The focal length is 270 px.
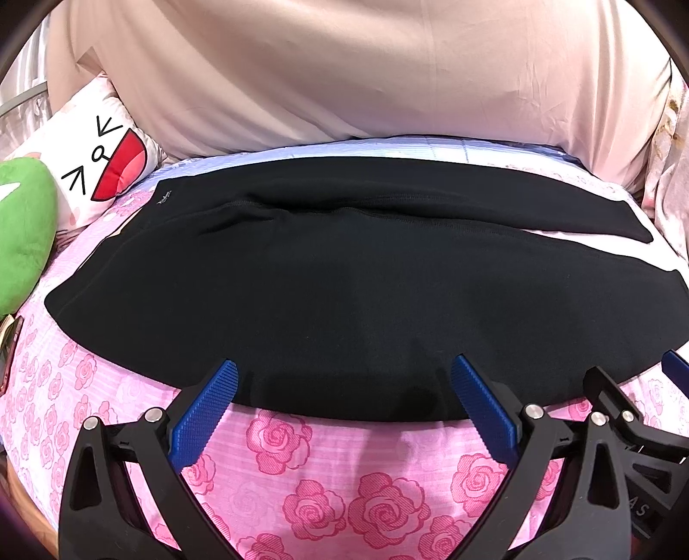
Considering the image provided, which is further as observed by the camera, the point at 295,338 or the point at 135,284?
the point at 135,284

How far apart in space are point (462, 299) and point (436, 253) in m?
0.050

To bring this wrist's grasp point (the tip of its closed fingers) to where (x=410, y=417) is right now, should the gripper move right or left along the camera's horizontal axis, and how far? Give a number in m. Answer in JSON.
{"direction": "right", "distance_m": 0.034}

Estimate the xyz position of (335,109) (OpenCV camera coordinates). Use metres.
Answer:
(-0.014, -0.296, 0.389)

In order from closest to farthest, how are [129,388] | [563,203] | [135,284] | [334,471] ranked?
1. [334,471]
2. [129,388]
3. [135,284]
4. [563,203]

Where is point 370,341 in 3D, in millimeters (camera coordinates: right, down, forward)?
(16, 35, 152)

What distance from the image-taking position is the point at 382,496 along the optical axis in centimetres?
9.2

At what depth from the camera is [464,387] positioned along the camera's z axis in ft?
0.319

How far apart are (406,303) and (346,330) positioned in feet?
0.145

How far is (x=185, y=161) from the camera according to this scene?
1.675 feet

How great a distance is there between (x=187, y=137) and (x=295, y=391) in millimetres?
587

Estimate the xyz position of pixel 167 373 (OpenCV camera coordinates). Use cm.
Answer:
(-11.5, 6.1, 13.8)

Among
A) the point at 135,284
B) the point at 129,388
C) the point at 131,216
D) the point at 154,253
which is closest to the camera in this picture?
the point at 129,388

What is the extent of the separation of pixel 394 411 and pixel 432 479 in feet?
0.137

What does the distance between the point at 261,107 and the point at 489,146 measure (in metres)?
0.443

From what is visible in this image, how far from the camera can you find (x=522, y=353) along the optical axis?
0.133m

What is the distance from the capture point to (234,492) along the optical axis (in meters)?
0.092

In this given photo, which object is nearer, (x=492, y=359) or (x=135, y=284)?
(x=492, y=359)

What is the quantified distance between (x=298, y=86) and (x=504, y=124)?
0.372 m

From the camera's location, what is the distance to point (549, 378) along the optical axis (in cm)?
11.7

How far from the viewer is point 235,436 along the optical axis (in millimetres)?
116

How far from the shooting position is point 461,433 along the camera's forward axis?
0.110 metres

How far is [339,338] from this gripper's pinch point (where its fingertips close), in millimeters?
24

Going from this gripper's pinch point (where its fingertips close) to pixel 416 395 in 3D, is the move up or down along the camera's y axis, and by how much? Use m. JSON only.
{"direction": "down", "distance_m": 0.025}

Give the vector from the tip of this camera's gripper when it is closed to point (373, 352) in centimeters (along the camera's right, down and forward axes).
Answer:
(1.7, 0.6, 1.5)

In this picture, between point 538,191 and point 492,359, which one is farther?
point 538,191

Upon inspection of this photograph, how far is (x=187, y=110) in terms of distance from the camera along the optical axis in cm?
38.7
